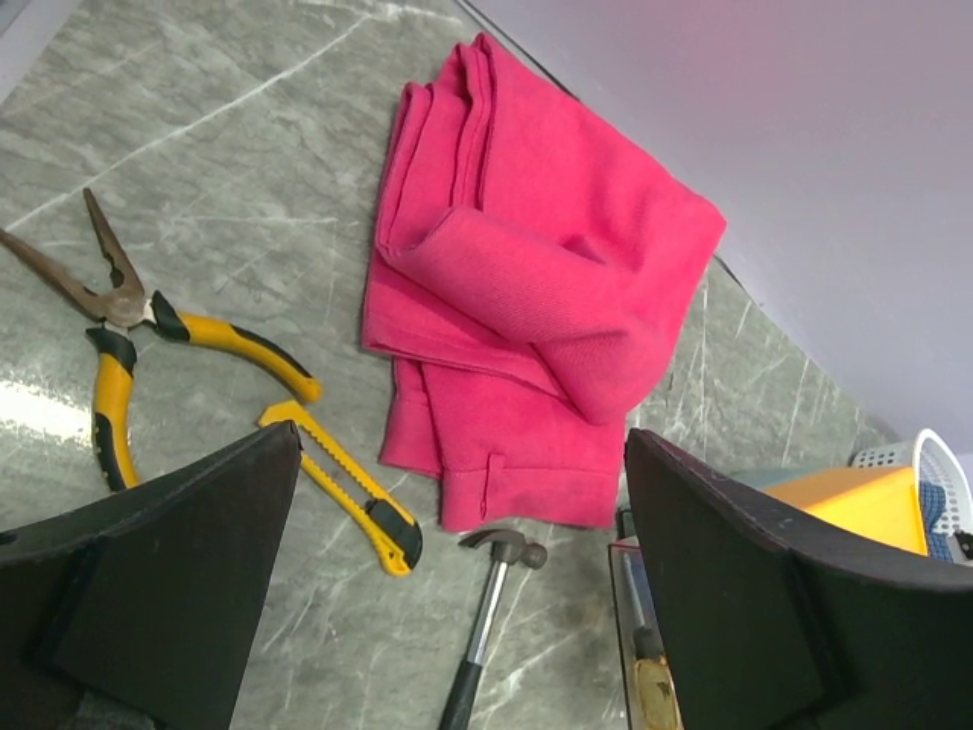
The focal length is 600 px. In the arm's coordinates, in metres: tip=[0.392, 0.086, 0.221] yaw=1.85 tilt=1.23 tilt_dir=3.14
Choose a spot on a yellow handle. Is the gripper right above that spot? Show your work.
Yellow handle: pixel (116, 350)
Where the gripper would land: (225, 476)
Gap right in the image ~ -0.058 m
Gap up in the image ~ 0.054 m
Image right, in the arm's axes = (cos(yaw), sin(yaw)) = (cos(1.85), sin(1.85)) = (-0.276, 0.961)
Image up, in the arm's axes = (-sin(yaw), cos(yaw)) = (-0.961, -0.276)
Move = gap right * image right + gap up * image up = -0.058 * (-0.276, 0.961) + 0.054 * (-0.961, -0.276) = (-0.036, -0.071) m
Goal = tip + move = (0.392, 0.086) + (-0.036, -0.071) = (0.356, 0.015) m
Length of the move = sqrt((-0.036)**2 + (-0.071)**2) = 0.080 m
Lined up (within 0.02 m)? 0.080 >= 0.02, so no
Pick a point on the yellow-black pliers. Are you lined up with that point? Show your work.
Yellow-black pliers: pixel (126, 304)
Where the gripper would land: (225, 476)
Gap right in the image ~ -0.057 m
Gap up in the image ~ 0.077 m
Image right, in the arm's axes = (cos(yaw), sin(yaw)) = (cos(1.85), sin(1.85)) = (-0.276, 0.961)
Image up, in the arm's axes = (-sin(yaw), cos(yaw)) = (-0.961, -0.276)
Move = gap right * image right + gap up * image up = -0.057 * (-0.276, 0.961) + 0.077 * (-0.961, -0.276) = (-0.058, -0.076) m
Goal = tip + move = (0.392, 0.086) + (-0.058, -0.076) = (0.334, 0.010) m
Length of the move = sqrt((-0.058)**2 + (-0.076)**2) = 0.096 m
Lined up (within 0.02 m)? 0.096 >= 0.02, so no
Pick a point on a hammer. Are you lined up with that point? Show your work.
Hammer: pixel (511, 548)
Where the gripper would land: (225, 476)
Gap right in the image ~ 0.185 m
Gap up in the image ~ -0.037 m
Image right, in the arm's axes = (cos(yaw), sin(yaw)) = (cos(1.85), sin(1.85)) = (-0.276, 0.961)
Image up, in the arm's axes = (-sin(yaw), cos(yaw)) = (-0.961, -0.276)
Move = gap right * image right + gap up * image up = 0.185 * (-0.276, 0.961) + (-0.037) * (-0.961, -0.276) = (-0.016, 0.188) m
Goal = tip + move = (0.392, 0.086) + (-0.016, 0.188) = (0.376, 0.274) m
Length of the move = sqrt((-0.016)**2 + 0.188**2) = 0.189 m
Lined up (within 0.02 m)? 0.189 >= 0.02, so no
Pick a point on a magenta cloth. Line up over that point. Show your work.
Magenta cloth: pixel (541, 257)
Where the gripper would land: (225, 476)
Gap right in the image ~ 0.142 m
Gap up in the image ~ 0.133 m
Image right, in the arm's axes = (cos(yaw), sin(yaw)) = (cos(1.85), sin(1.85)) = (-0.276, 0.961)
Image up, in the arm's axes = (-sin(yaw), cos(yaw)) = (-0.961, -0.276)
Move = gap right * image right + gap up * image up = 0.142 * (-0.276, 0.961) + 0.133 * (-0.961, -0.276) = (-0.167, 0.100) m
Goal = tip + move = (0.392, 0.086) + (-0.167, 0.100) = (0.225, 0.186) m
Length of the move = sqrt((-0.167)**2 + 0.100**2) = 0.195 m
Lined up already (within 0.02 m)? 0.195 >= 0.02, so no
